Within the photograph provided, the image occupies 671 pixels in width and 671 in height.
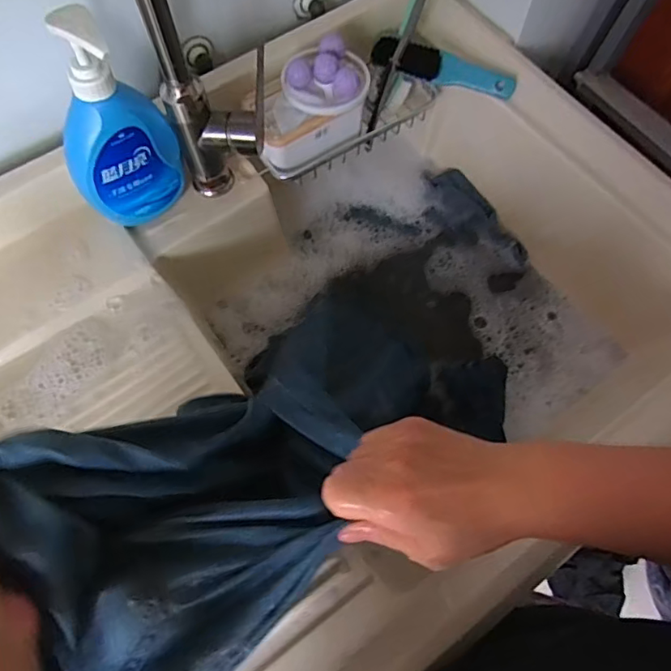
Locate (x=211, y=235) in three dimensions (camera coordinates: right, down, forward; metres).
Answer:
(-0.138, -0.112, 0.597)

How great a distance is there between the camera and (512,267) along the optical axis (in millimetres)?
707

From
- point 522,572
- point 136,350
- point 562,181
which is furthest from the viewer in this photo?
point 562,181

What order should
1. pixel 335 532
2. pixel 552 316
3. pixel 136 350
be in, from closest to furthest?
pixel 335 532 < pixel 136 350 < pixel 552 316

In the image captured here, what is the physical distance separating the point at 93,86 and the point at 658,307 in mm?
597

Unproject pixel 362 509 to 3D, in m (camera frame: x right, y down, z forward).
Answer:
(0.015, 0.099, 0.304)

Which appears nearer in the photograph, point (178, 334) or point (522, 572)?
point (522, 572)

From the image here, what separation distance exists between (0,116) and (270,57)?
282 mm

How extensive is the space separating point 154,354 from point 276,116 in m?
0.279

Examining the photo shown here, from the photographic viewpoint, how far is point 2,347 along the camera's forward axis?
510mm

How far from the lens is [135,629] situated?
376 mm

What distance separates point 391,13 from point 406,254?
29.1 cm

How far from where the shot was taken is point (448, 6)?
661mm

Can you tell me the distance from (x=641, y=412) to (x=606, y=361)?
0.603ft

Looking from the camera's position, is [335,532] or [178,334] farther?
[178,334]

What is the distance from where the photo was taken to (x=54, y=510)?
33.3 centimetres

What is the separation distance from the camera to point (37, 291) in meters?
0.539

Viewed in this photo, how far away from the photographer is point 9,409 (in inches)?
19.92

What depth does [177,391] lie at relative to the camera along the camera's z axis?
1.718ft

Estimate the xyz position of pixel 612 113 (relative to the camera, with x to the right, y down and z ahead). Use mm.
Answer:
(342, -274, 661)

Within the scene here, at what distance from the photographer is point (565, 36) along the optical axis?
2.272ft

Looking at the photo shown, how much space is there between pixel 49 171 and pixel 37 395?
23.1cm

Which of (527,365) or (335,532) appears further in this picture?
(527,365)
